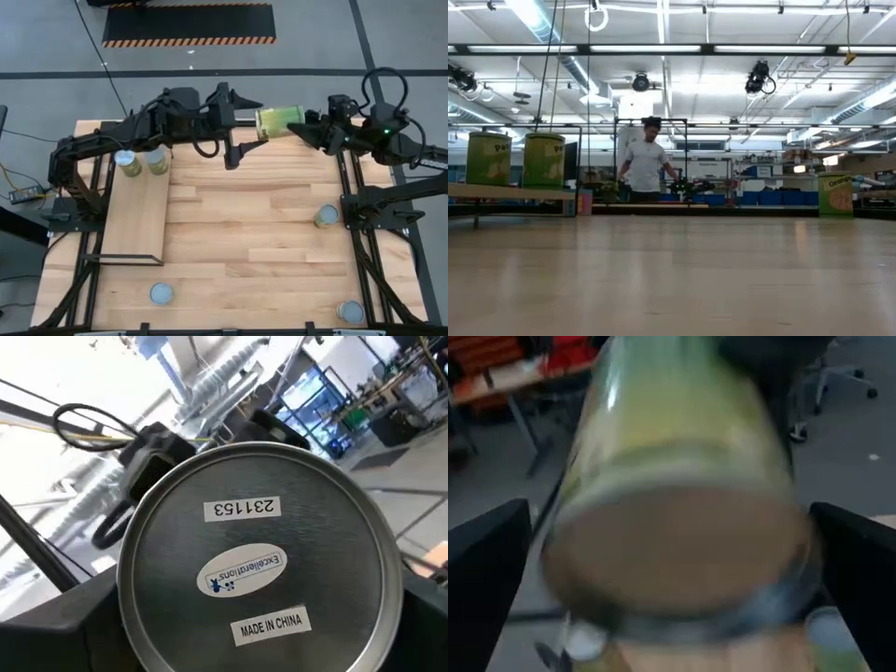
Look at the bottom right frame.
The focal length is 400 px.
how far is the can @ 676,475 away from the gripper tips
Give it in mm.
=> 28 mm
